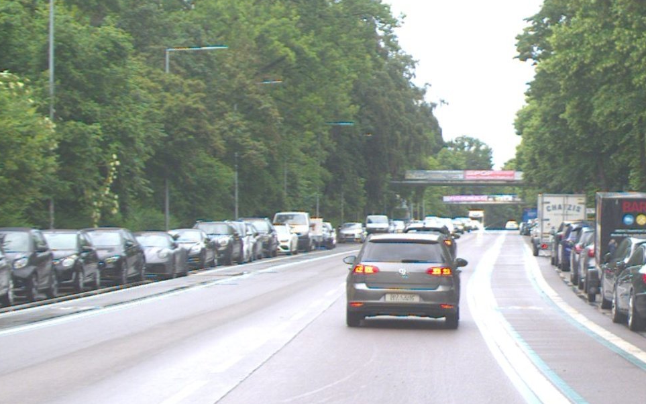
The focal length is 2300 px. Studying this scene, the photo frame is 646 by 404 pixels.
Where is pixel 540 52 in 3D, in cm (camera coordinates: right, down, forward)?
(748, -510, 7915)

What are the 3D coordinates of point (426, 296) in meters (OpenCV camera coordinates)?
(1.52, 1.38, 33.86)

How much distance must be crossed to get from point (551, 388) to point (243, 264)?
51705mm

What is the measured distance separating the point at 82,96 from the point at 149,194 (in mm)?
11516

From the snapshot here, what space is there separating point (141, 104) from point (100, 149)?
3.85 m

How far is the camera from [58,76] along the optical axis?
69.2 metres

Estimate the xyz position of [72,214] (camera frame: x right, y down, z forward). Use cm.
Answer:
(-738, 37, 6776)

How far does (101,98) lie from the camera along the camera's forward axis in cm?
6980

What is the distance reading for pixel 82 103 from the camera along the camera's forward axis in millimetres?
69035

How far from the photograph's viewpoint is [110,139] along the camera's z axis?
67439 mm

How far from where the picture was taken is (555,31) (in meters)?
78.6

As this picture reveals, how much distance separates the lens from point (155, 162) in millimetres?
78605

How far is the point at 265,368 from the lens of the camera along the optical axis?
24798mm

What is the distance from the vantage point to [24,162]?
59467 millimetres

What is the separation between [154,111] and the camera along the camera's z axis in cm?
7074

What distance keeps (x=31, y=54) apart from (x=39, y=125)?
1137cm
